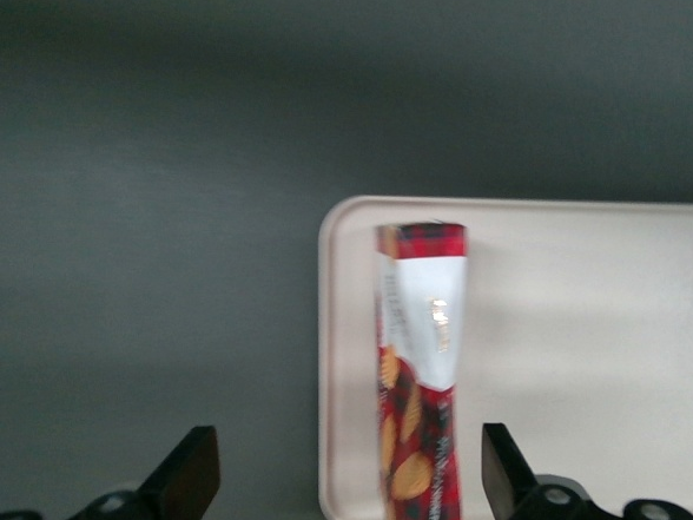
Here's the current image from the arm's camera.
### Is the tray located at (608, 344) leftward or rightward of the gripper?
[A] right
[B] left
A

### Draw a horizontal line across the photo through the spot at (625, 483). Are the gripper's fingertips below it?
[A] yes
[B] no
B

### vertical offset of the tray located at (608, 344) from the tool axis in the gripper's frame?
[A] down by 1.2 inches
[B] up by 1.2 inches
A

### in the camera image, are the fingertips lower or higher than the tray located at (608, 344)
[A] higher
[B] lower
B

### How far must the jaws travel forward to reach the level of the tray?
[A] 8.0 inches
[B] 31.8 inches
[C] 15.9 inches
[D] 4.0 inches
A

